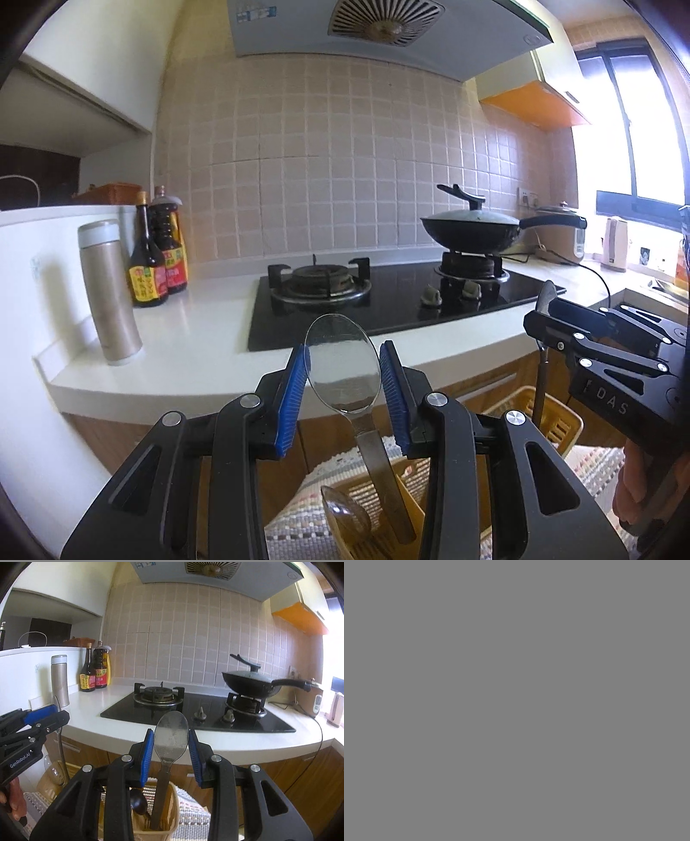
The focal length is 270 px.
Question: Of the spot at pixel column 362, row 442 and the lidded wok at column 469, row 228, which is a longer way from the camera?
Answer: Of the spot at pixel column 362, row 442 and the lidded wok at column 469, row 228, the one with the larger depth is the lidded wok at column 469, row 228.

Question: Estimate depth: the black gas hob at column 388, row 293. Report lengths in m. No need to be exact.
Answer: Measured from the camera, the black gas hob at column 388, row 293 is 0.55 m away.

Question: camera to the spot at pixel column 283, row 414 longer than camera to the spot at pixel column 505, row 99?
Answer: no

Question: Please tell me whether the spot at pixel column 530, row 112 or the spot at pixel column 507, row 384 is farther from the camera.
Answer: Checking the spot at pixel column 530, row 112 against the spot at pixel column 507, row 384, the farther from the camera turns out to be the spot at pixel column 530, row 112.

